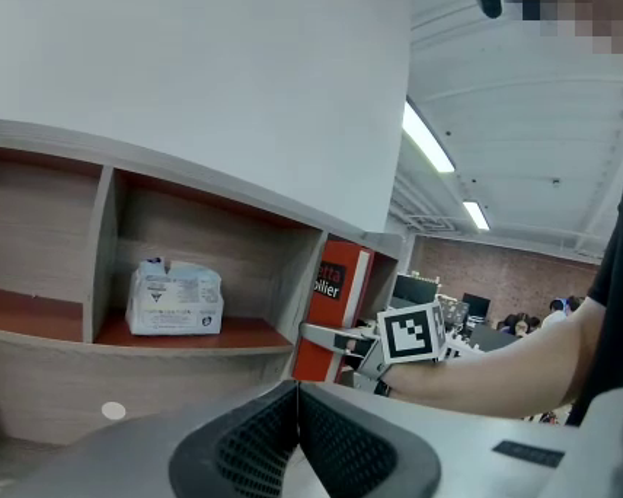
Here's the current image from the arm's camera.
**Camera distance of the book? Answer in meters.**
0.333 m.

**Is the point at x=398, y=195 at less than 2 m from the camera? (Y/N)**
N.

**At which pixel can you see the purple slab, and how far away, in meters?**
I can't spot any purple slab.

